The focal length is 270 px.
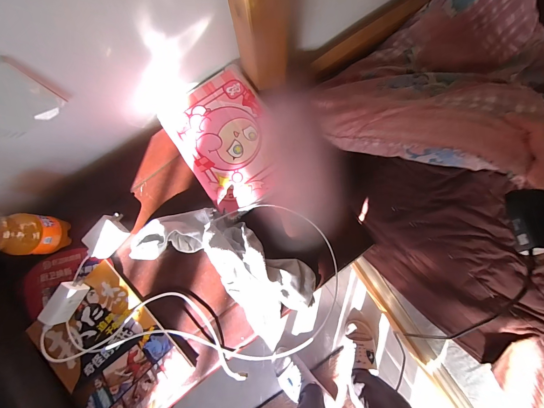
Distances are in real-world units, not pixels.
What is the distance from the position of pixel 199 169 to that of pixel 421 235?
0.557 metres

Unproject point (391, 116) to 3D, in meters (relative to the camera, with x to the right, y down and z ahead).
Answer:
(0.197, -0.144, 0.447)

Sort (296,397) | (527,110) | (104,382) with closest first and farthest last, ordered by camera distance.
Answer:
(527,110) < (104,382) < (296,397)

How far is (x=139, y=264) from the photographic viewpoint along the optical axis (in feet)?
1.532

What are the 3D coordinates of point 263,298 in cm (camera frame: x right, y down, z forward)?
(-1.4, 15.0, 42.9)

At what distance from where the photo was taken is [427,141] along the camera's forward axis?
1.326ft

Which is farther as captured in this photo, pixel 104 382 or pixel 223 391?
pixel 223 391

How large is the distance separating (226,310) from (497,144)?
1.520 feet

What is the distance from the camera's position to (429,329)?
641mm

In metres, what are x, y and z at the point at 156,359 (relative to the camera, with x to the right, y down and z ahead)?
(-0.184, 0.249, 0.434)

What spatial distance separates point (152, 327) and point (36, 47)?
0.599m

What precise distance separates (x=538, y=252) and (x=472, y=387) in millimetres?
528

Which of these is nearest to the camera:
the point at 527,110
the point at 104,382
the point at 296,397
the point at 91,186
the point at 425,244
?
the point at 527,110

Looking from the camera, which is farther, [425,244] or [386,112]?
[425,244]

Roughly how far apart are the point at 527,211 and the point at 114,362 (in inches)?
23.89

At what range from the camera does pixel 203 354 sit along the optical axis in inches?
17.42

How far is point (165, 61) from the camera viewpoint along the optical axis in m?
0.405

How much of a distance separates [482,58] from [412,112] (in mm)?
375

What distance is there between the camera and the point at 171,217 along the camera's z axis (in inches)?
17.63

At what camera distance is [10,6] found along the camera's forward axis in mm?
497

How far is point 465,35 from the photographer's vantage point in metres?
0.604

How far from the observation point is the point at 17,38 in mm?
513

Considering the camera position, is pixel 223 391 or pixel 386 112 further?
pixel 223 391
